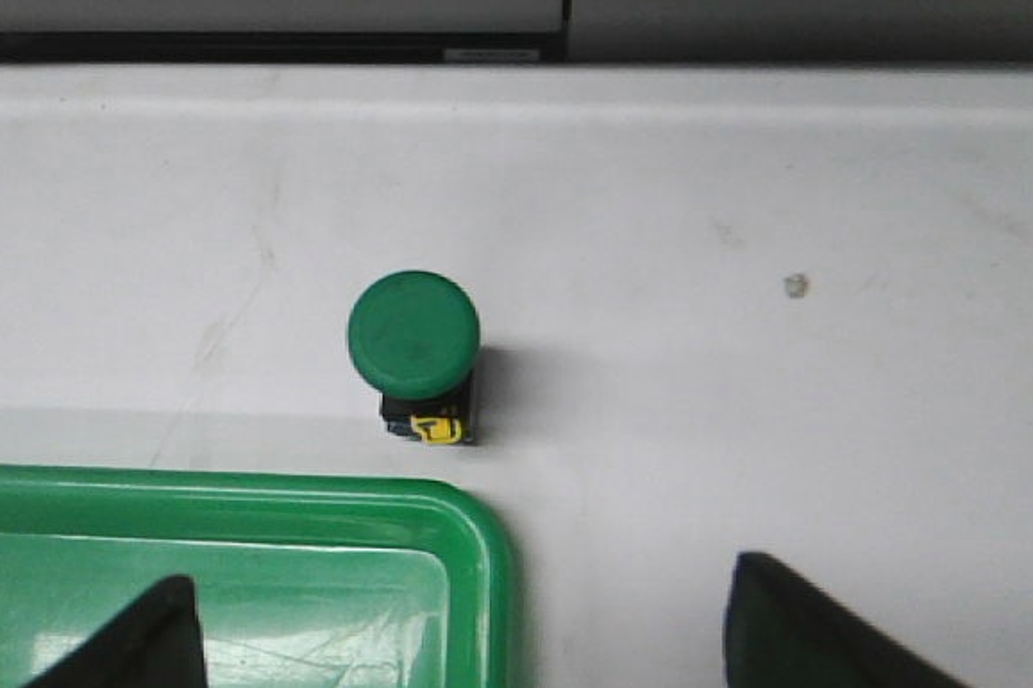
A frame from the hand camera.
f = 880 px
From the lens, the green tray at (356, 594) is about 30.6 cm away.
The direct distance between the green tray at (356, 594) and the green button at (415, 331) works out to 10.7 cm.
In reality, the green button at (415, 331) is 3.7 cm wide.
Measured from the camera, the green button at (415, 331) is 24.9 cm away.
